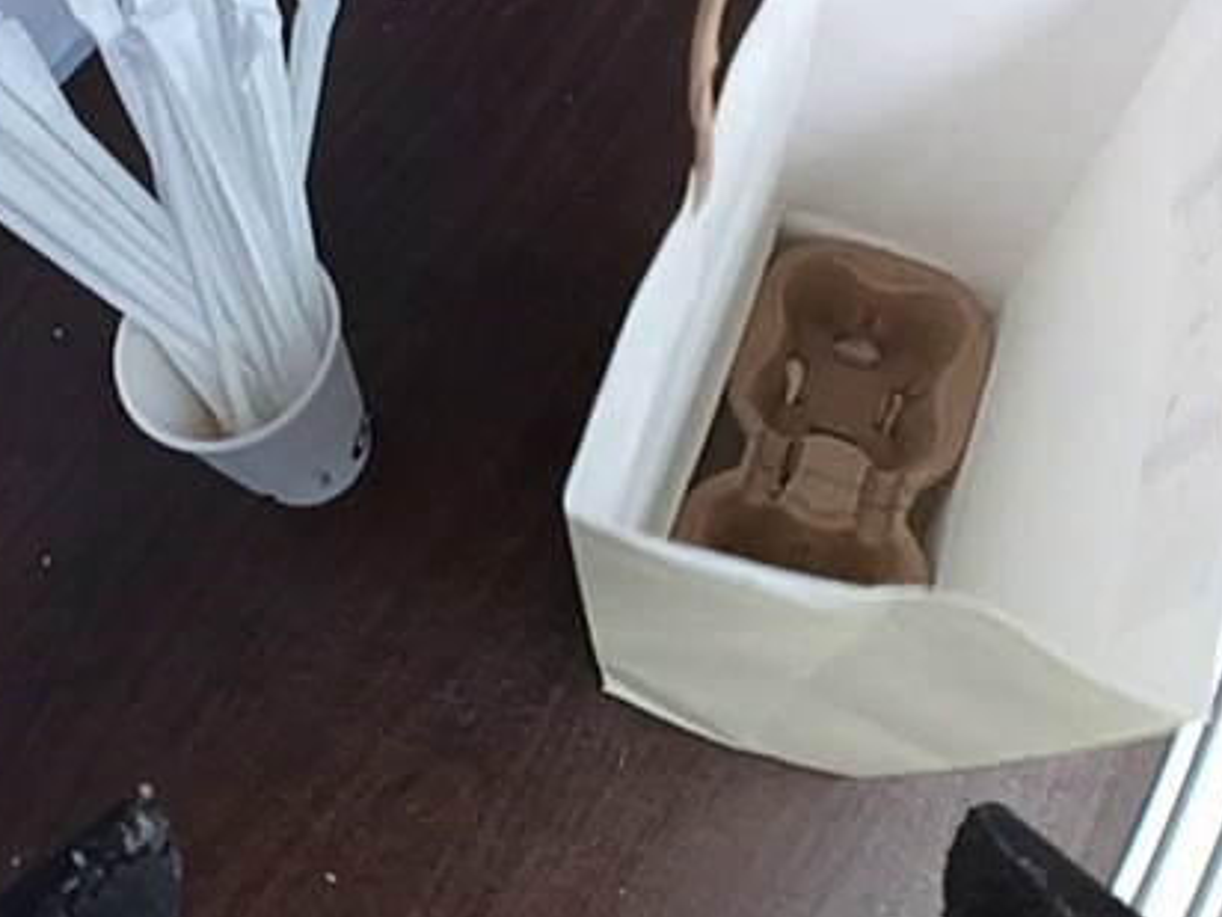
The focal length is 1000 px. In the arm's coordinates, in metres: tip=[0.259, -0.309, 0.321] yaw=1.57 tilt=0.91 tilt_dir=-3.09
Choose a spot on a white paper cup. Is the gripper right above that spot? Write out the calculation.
White paper cup: pixel (298, 458)
Spot straight below the gripper: (611, 842)
Error right in the picture ≈ -0.114 m
Error up in the picture ≈ 0.138 m
Picture right, in the arm's axes = (cos(yaw), sin(yaw)) = (cos(1.57), sin(1.57)) = (0.001, 1.000)
Picture up, in the arm's axes = (-sin(yaw), cos(yaw)) = (-1.000, 0.001)
Move = error right × picture right + error up × picture up = -0.114 × (0.001, 1.000) + 0.138 × (-1.000, 0.001) = (-0.138, -0.114) m
Target = tip + move = (0.259, -0.309) + (-0.138, -0.114) = (0.121, -0.423) m
Distance to move = √((-0.138)² + (-0.114)²) = 0.179 m
Lined up (within 0.02 m)? 0.179 ≥ 0.02, so no
